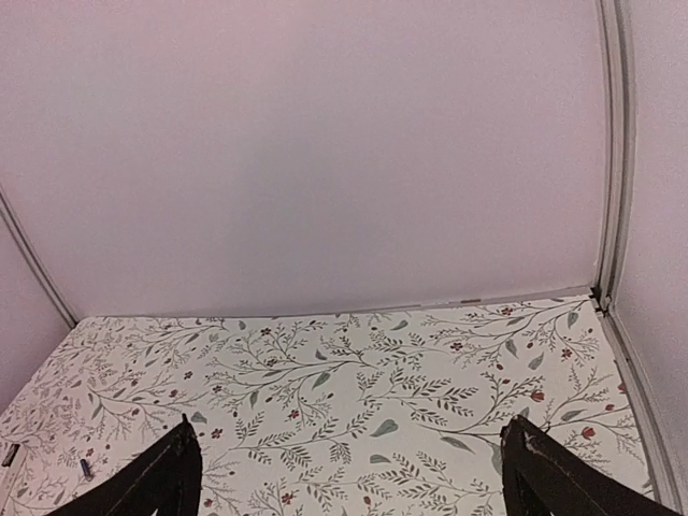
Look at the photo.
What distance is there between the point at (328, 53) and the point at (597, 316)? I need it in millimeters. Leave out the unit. 491
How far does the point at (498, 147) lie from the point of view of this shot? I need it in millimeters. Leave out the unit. 402
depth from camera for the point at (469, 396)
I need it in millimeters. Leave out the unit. 378
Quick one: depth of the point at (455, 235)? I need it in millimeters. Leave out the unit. 476
